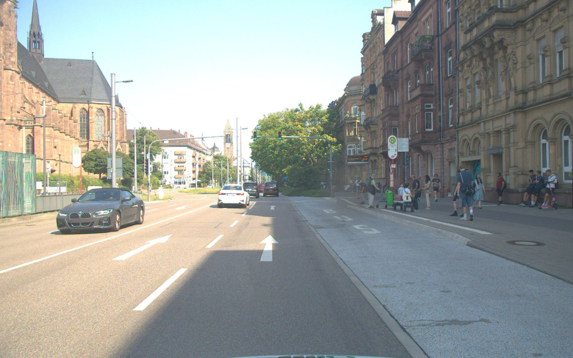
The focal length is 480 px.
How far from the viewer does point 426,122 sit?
40.9m

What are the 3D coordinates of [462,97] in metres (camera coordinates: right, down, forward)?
(11.88, -5.24, 33.48)

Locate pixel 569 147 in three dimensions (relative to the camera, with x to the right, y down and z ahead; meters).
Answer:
(12.79, -1.25, 22.12)

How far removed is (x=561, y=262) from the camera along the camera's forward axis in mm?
8167

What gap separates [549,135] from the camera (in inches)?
904

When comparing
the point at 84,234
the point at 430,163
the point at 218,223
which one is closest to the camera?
the point at 84,234

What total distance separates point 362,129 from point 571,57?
4742 centimetres

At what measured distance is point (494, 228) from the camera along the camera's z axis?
1298cm

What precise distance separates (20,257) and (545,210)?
1889cm

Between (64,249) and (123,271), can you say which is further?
(64,249)

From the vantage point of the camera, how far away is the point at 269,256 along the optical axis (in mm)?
10254

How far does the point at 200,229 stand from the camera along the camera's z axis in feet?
53.5

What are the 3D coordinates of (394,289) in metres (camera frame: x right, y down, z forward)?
(1.49, 1.55, 6.93)

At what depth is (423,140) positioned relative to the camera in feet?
125

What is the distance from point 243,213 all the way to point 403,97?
2873 centimetres

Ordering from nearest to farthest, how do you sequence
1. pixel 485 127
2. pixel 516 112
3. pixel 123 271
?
pixel 123 271 < pixel 516 112 < pixel 485 127

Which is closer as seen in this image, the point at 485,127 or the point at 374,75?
the point at 485,127

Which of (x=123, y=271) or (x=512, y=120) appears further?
(x=512, y=120)

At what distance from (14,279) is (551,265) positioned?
8.67 metres

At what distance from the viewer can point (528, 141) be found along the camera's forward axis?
81.1ft

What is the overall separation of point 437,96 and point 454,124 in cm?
363

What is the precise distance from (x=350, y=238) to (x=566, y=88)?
14645mm

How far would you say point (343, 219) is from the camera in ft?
64.4
